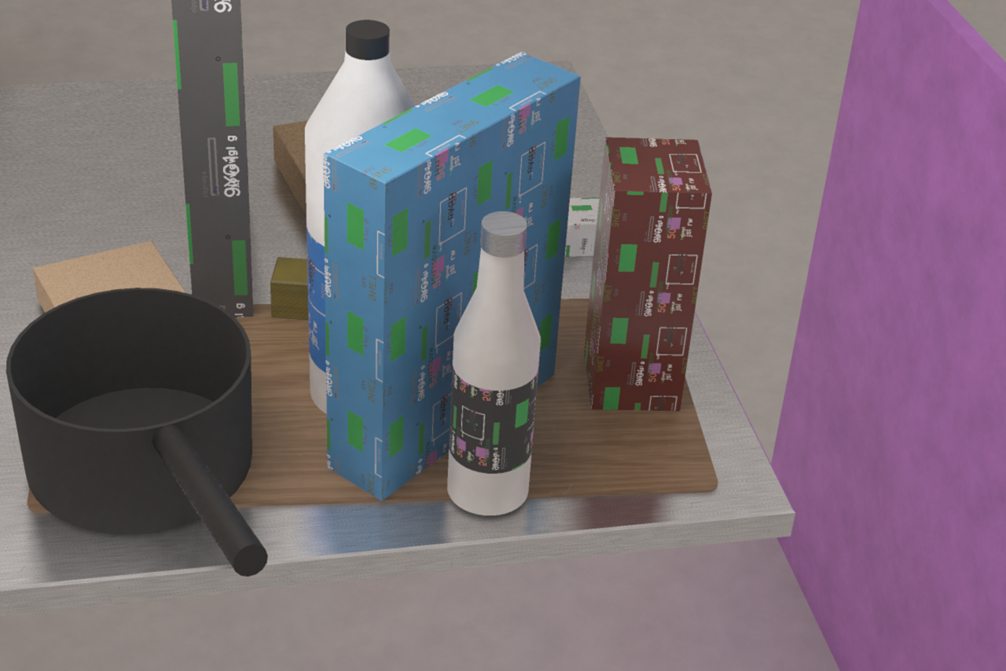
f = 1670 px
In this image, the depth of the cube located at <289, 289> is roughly 1.37 metres.
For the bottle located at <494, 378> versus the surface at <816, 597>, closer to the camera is the bottle located at <494, 378>.
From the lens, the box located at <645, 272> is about 1.24 metres away.
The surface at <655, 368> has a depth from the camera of 1.29 metres.
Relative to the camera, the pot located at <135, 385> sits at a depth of 1.30 metres.
